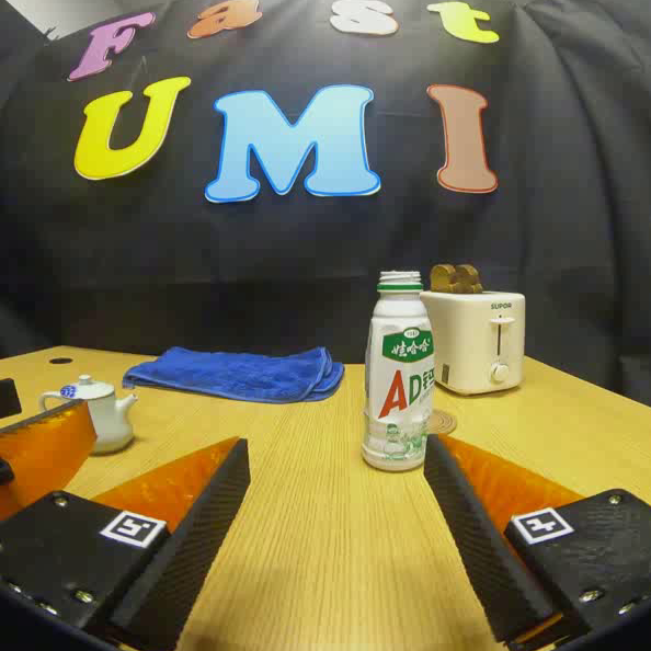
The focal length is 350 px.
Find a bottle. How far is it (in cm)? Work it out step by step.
Pixel: (399, 358)
Endpoints: (364, 369), (433, 372)
Apparent size = √((433 − 364)² + (372 − 369)²) = 69 px
Physical size ≈ 5.8 cm
Distance from the camera = focal length × physical size / apparent size = 350 × 5.8 / 69 = 29.4 cm
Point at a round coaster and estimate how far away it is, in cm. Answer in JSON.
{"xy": [443, 422], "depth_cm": 38.2}
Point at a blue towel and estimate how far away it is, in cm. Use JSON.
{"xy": [238, 375], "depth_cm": 50.8}
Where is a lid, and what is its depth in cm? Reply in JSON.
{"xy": [399, 280], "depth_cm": 28.4}
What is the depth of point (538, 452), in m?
0.279
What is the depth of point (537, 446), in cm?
29.1
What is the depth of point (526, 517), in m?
0.066
